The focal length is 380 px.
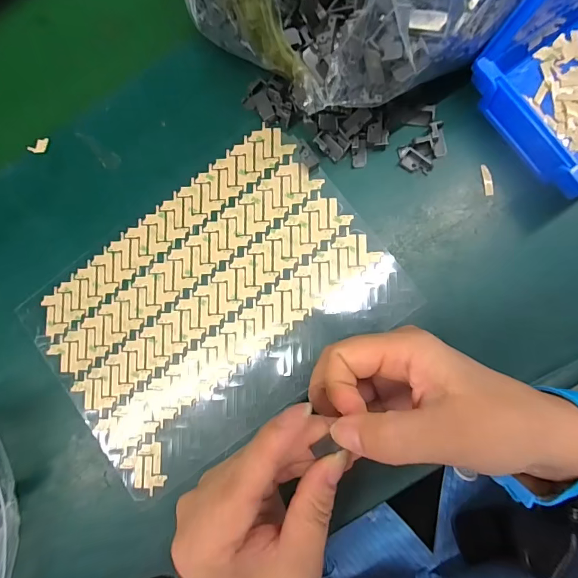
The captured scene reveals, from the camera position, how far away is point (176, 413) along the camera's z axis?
0.274 meters

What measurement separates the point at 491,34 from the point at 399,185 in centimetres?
9.6

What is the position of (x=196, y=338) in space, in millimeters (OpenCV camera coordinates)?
(-66, 36, 275)

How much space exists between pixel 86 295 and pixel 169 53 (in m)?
0.201

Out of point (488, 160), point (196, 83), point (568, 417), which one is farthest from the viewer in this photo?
point (196, 83)

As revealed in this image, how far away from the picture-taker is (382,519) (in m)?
0.300

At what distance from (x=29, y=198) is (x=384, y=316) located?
282 millimetres

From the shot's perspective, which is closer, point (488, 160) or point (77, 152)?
point (488, 160)

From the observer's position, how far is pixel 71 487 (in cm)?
28.1

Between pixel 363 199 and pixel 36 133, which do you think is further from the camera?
pixel 36 133

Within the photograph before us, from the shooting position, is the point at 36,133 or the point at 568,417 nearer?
the point at 568,417

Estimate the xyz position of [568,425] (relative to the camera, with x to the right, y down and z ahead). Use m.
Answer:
(0.121, 0.059, 0.166)

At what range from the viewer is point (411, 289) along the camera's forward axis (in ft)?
0.860

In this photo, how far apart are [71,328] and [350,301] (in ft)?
0.682

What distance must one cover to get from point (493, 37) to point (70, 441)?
1.265 feet

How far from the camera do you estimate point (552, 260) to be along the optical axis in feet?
0.844

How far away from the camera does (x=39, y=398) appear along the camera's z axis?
287 millimetres

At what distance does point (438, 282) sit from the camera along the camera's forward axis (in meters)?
0.261

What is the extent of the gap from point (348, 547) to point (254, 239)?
246mm

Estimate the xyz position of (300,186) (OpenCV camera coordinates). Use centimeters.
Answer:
(0.8, -7.4, 27.6)

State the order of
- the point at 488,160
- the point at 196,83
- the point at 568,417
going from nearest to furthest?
the point at 568,417, the point at 488,160, the point at 196,83

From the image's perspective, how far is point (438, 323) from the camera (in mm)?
256

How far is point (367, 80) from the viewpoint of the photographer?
8.51 inches
